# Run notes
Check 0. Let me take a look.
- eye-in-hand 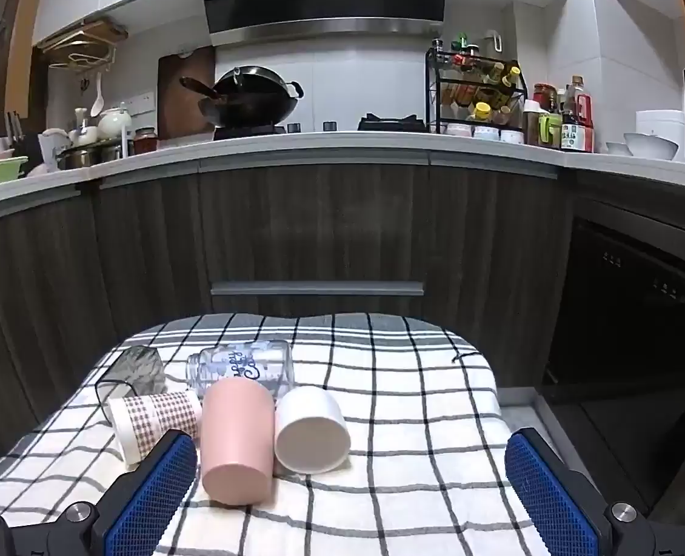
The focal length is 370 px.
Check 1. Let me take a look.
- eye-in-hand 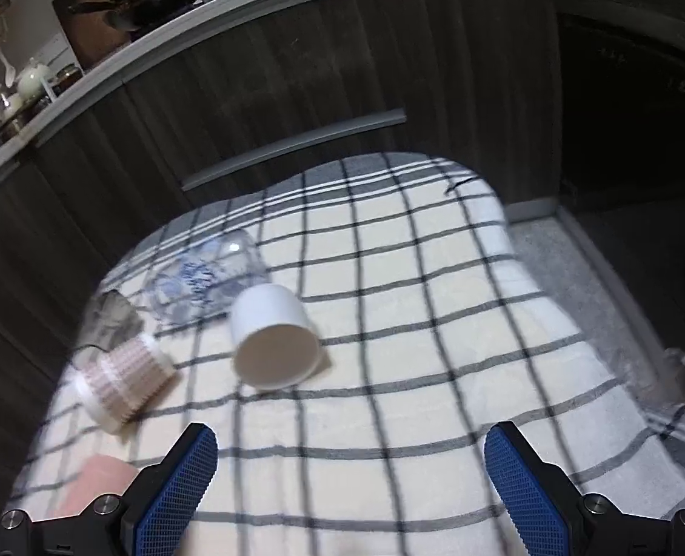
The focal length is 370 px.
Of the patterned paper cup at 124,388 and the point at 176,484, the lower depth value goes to the point at 176,484.
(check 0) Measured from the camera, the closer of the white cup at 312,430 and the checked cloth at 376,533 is the checked cloth.
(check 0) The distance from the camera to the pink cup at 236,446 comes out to 26.8 cm.
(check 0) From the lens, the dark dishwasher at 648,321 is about 54.6 cm away.
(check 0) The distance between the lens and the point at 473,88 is 116.9 cm.
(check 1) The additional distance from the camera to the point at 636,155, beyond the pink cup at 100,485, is 35.7 cm.
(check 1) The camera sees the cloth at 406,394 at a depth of 25.3 cm.
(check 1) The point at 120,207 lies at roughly 91.5 cm from the camera.
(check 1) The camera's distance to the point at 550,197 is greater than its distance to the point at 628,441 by 81.9 cm.
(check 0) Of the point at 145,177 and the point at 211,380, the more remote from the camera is the point at 145,177.
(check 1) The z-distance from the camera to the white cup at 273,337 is 25.4 cm.
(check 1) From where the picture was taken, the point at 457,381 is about 24.8 cm away.
